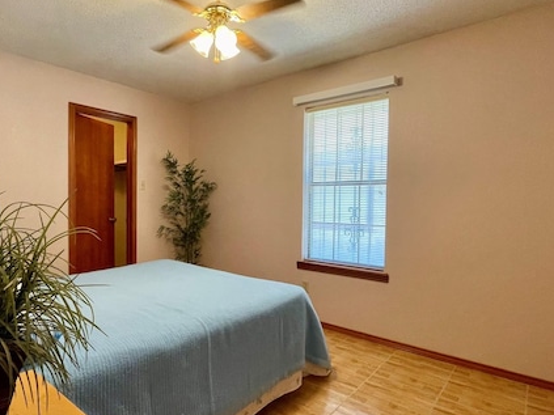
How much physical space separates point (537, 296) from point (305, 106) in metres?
2.33

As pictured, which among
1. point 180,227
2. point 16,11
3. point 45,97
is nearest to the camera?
point 16,11

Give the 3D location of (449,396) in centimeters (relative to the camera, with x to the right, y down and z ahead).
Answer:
(106, 118, 222)

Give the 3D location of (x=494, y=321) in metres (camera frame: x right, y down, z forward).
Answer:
(1.49, 0.80, 2.53)

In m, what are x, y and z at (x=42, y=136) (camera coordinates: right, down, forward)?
(-2.15, -0.64, 2.92)

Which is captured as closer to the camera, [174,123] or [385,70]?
[385,70]

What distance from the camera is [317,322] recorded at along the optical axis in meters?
2.29

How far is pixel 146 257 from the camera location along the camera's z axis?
3877mm

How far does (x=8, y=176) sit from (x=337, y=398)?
3.07 metres

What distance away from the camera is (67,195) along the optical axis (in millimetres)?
3166

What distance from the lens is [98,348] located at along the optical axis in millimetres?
1225

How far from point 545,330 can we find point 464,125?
1468mm

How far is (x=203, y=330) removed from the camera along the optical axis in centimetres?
155

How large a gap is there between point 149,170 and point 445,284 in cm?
318

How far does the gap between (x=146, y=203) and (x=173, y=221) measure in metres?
0.45

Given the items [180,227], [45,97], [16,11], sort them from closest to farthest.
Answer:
1. [16,11]
2. [45,97]
3. [180,227]

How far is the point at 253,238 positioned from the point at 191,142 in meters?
1.58

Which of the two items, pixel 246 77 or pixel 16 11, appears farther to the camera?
pixel 246 77

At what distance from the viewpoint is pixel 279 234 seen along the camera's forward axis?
142 inches

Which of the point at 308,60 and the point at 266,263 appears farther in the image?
the point at 266,263

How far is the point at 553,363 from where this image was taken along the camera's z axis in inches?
92.7

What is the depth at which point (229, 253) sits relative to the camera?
404 centimetres

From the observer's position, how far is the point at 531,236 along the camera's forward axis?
7.95ft
